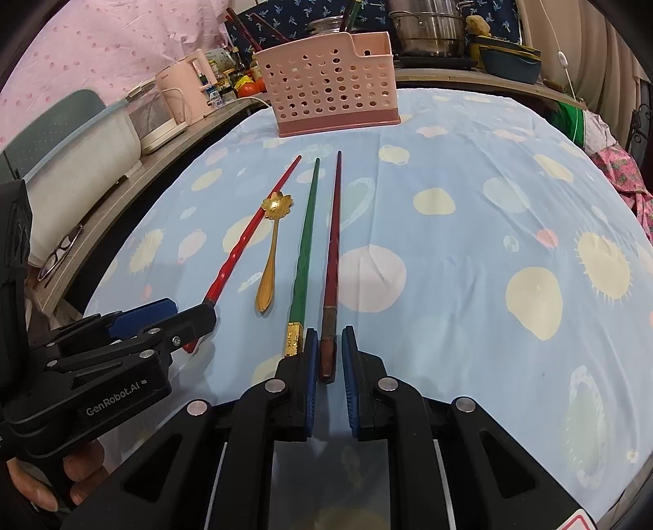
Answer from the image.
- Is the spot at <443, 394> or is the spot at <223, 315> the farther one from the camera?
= spot at <223, 315>
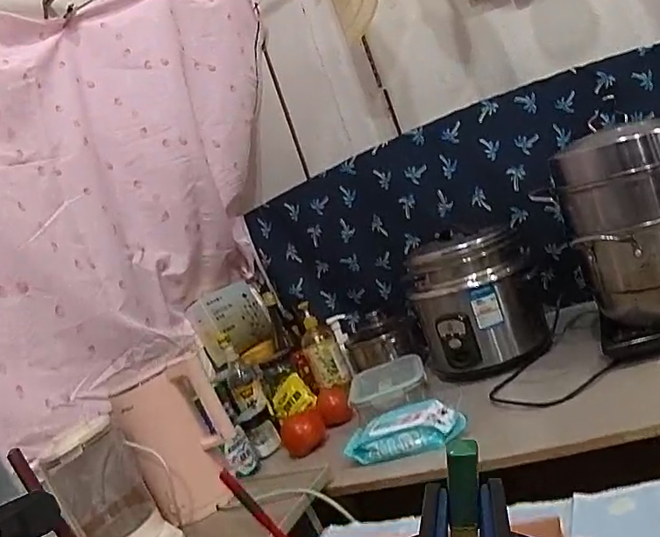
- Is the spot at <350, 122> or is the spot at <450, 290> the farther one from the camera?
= spot at <350, 122>
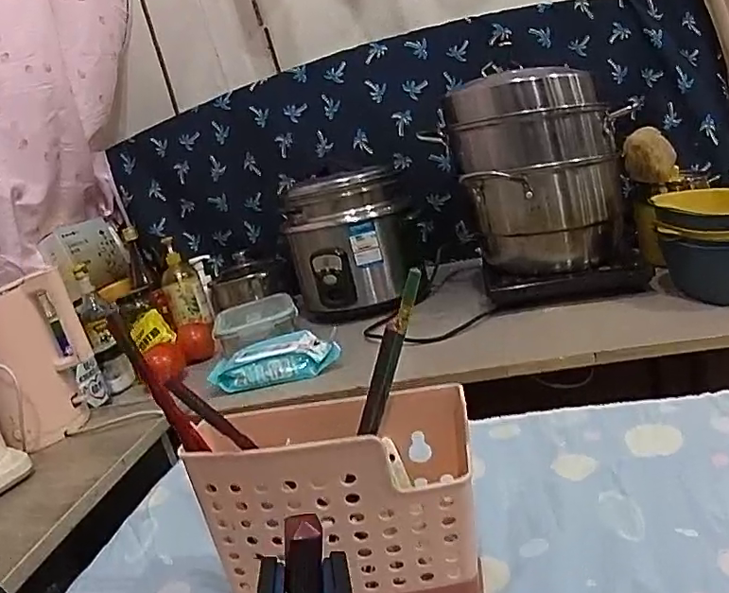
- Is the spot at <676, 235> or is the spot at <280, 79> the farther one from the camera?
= spot at <280, 79>
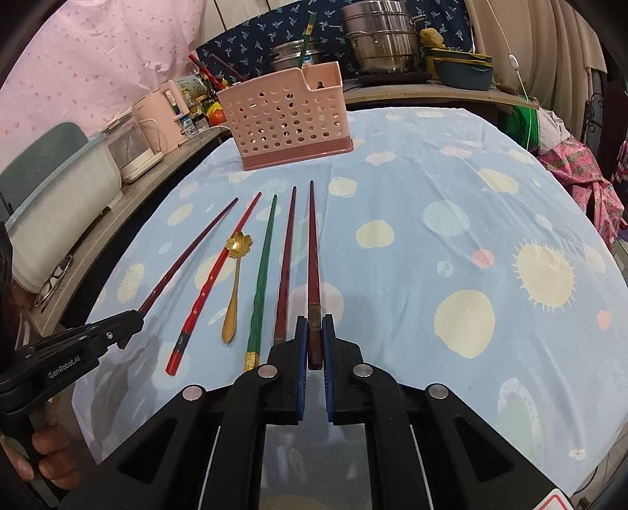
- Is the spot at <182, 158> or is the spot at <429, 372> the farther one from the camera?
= spot at <182, 158>
